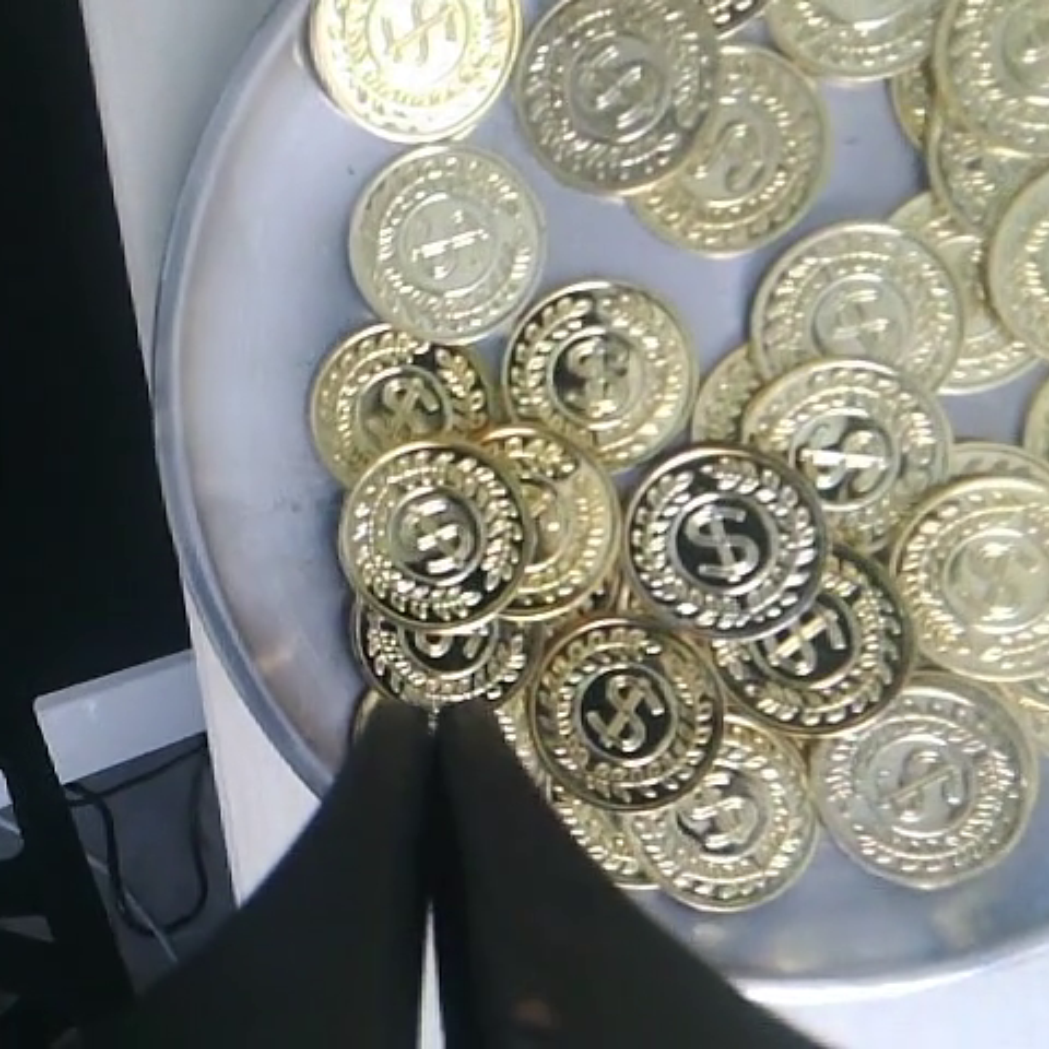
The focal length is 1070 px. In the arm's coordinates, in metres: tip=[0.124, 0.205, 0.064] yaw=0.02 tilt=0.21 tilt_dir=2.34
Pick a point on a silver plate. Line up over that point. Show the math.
Silver plate: at (261, 296)
Spot straight below the gripper: (483, 598)
Gap right in the image ≈ -0.041 m
Gap up in the image ≈ 0.050 m
Image right, in the arm's axes = (cos(yaw), sin(yaw)) = (cos(0.02), sin(0.02)) = (1.000, 0.020)
Image up, in the arm's axes = (-sin(yaw), cos(yaw)) = (-0.020, 1.000)
Move = gap right * image right + gap up * image up = -0.041 * (1.000, 0.020) + 0.050 * (-0.020, 1.000) = (-0.042, 0.049) m
Goal = tip + move = (0.124, 0.205) + (-0.042, 0.049) = (0.082, 0.254) m
Distance to move = sqrt((-0.042)^2 + 0.049^2) = 0.065 m
Lined up before the move (within 0.02 m)? 0.065 >= 0.02, so no
